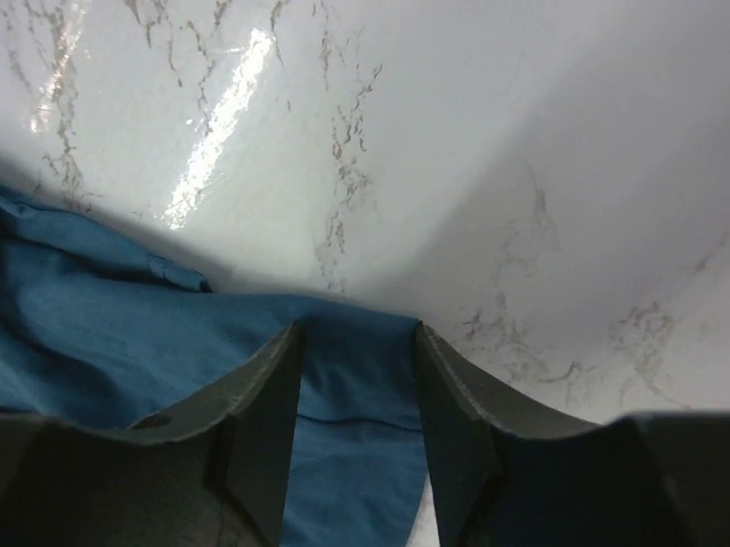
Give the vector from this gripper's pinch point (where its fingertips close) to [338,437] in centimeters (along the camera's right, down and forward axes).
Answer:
(-0.7, 4.0, 1.6)

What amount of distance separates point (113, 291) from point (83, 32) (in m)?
0.08

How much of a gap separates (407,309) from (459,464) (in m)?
0.07

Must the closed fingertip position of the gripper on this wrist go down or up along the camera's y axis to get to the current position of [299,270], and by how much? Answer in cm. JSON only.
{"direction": "up", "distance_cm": 2.2}

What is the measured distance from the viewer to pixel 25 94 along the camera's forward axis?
144 mm

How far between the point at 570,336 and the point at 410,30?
10.4 cm

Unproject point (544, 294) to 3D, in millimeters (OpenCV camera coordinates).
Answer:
(57, 6, 139)

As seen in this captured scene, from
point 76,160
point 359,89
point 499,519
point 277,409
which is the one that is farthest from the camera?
point 76,160

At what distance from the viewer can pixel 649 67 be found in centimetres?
11.1

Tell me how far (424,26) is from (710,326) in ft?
0.40

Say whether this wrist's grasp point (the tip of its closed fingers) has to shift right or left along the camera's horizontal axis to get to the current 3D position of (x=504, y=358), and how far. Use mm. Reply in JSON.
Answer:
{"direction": "right", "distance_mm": 50}

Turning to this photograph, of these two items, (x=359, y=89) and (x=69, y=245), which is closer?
(x=359, y=89)

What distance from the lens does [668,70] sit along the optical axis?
4.34 inches

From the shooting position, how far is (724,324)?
13.3cm

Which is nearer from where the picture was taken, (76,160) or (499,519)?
(499,519)

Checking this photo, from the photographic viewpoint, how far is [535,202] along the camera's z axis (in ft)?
0.42

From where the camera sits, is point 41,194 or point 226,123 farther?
point 41,194

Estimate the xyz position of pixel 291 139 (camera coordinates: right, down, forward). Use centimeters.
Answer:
(-2.2, -4.1, 13.4)

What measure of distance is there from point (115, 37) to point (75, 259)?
76 mm

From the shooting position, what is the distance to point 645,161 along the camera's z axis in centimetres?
11.9

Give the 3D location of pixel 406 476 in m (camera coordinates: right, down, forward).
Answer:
(0.017, 0.080, 0.176)

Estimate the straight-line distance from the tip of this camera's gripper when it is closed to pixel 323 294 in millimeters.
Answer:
19

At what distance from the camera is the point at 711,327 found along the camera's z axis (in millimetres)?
134

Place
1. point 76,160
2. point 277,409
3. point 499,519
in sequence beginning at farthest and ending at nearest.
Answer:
point 76,160 → point 277,409 → point 499,519

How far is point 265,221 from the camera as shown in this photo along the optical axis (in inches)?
5.78

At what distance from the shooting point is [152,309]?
0.502ft

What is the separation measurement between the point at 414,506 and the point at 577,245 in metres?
0.12
